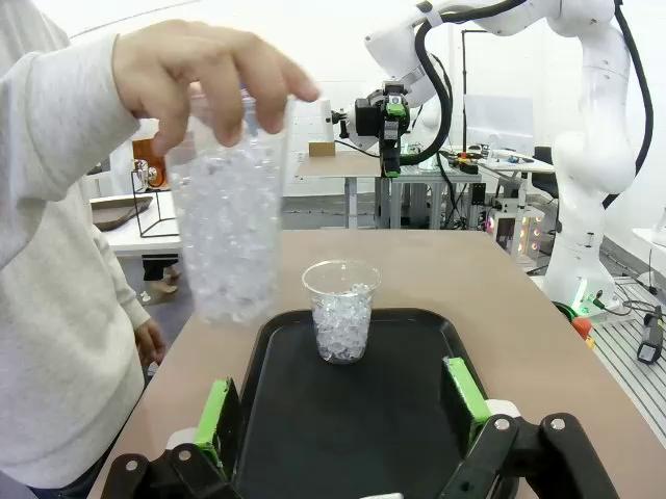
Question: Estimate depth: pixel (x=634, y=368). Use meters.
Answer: 0.534 m

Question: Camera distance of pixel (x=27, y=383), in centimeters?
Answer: 26.6 cm

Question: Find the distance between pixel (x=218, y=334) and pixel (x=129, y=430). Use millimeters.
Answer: 199 mm

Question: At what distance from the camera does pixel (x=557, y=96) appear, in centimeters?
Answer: 332.7 cm

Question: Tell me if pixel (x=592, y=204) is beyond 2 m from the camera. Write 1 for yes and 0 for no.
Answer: 0

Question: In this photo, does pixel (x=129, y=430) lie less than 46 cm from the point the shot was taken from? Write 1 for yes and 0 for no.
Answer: 1

